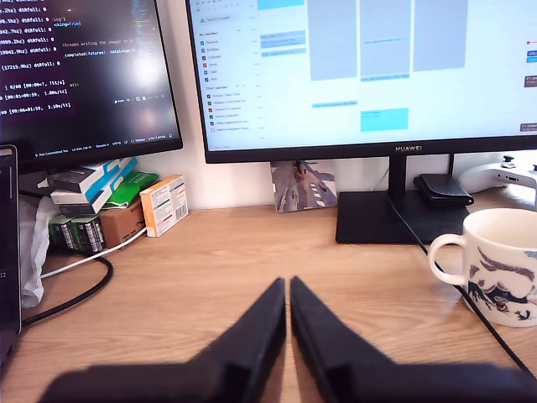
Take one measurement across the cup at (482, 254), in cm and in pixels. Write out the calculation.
Actual span ≈ 9.6 cm
Opposite edges: (482, 210), (482, 313)
Apparent span = 313 − 210 = 103 px
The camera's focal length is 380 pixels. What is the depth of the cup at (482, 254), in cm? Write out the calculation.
Distance = focal length × actual span / apparent span = 380 × 9.6 / 103 = 35.4 cm
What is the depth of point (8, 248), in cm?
38.6
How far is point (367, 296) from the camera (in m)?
0.393
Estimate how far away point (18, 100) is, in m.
0.504
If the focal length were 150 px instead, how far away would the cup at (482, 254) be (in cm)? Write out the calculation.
Distance = focal length × actual span / apparent span = 150 × 9.6 / 103 = 14.0 cm
